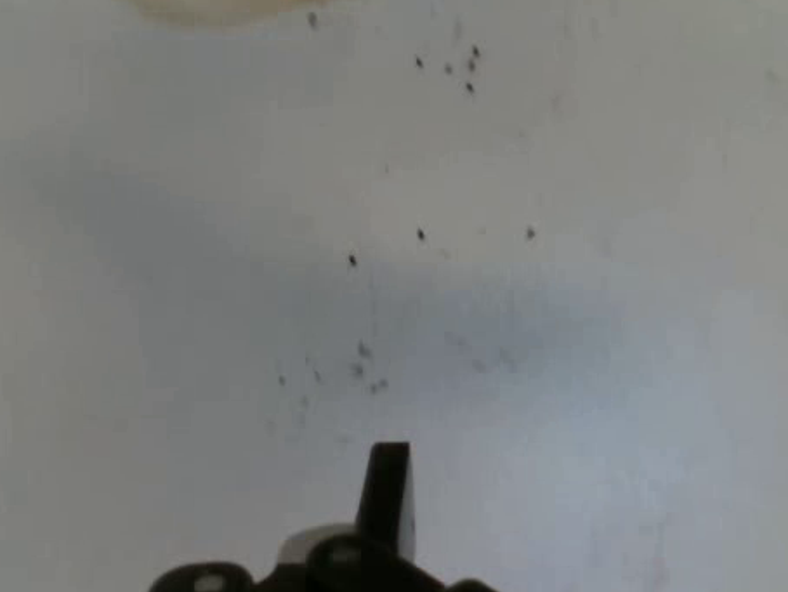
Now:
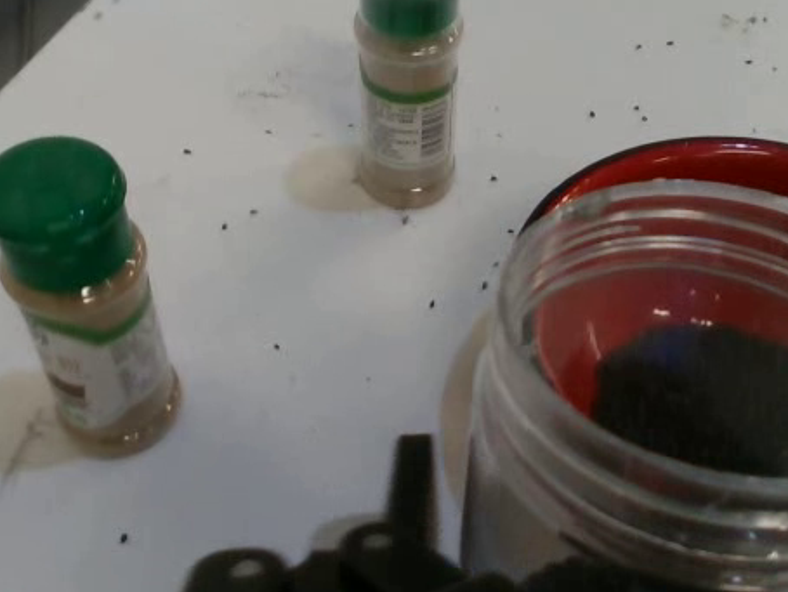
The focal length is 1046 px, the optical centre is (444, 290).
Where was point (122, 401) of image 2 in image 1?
out of view
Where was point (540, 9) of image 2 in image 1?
out of view
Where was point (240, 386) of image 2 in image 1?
out of view
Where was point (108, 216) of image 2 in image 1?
out of view
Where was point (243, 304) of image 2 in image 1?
out of view
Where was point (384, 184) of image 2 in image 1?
out of view
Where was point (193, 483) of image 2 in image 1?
out of view
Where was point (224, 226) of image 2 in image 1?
out of view
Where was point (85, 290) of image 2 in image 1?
out of view
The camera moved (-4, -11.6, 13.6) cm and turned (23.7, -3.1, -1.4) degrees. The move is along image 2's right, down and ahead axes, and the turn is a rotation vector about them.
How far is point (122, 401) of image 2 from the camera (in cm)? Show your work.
Same point in image 1: out of view, so can't triangulate
Depth by eye ≈ 31.4 cm
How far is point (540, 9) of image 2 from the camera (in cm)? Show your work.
Same point in image 1: out of view, so can't triangulate
Depth by eye ≈ 50.0 cm
